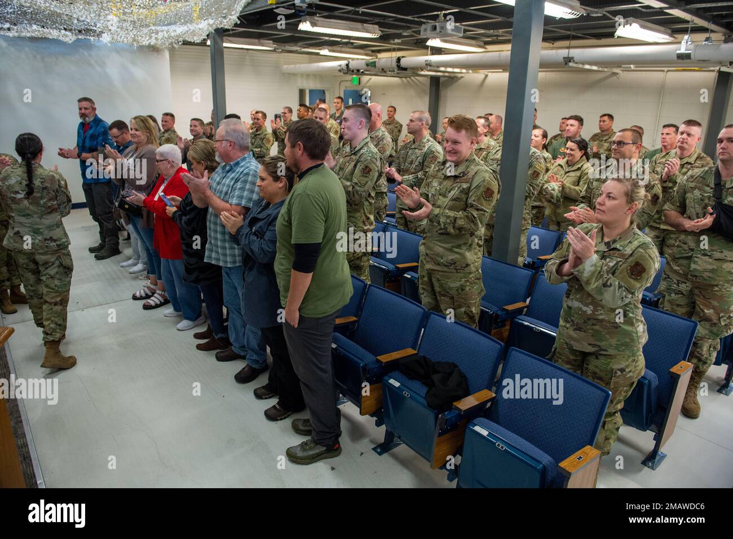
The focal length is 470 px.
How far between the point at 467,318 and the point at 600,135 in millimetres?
5808

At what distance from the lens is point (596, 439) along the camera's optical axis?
215 centimetres

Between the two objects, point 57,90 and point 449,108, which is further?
point 449,108

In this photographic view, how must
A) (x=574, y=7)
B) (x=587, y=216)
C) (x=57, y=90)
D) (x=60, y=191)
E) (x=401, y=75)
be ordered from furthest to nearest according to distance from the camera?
1. (x=401, y=75)
2. (x=57, y=90)
3. (x=574, y=7)
4. (x=60, y=191)
5. (x=587, y=216)

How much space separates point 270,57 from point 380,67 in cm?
481

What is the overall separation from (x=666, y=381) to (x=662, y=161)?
278 cm

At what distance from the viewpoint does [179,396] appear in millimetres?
3174

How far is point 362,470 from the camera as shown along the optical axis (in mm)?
2506

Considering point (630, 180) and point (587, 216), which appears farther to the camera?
point (587, 216)

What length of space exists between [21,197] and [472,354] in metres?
3.17

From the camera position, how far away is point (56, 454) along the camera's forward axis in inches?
103

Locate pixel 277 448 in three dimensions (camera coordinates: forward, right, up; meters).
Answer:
(2.67, -0.50, -1.00)

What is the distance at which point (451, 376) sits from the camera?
229cm

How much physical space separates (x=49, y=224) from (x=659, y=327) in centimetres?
398

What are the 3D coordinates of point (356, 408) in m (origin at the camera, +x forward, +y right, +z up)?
(3.06, -0.06, -0.90)

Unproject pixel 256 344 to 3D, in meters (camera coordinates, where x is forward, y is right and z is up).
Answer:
(3.32, -0.77, -0.52)

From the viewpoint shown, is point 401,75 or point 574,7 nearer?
point 574,7

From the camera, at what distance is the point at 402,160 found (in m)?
5.88

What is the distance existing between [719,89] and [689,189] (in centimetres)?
591

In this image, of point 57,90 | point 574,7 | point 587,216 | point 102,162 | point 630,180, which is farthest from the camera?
point 57,90

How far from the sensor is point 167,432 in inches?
111

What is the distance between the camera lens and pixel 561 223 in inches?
210

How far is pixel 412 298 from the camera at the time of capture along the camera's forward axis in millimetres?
3844
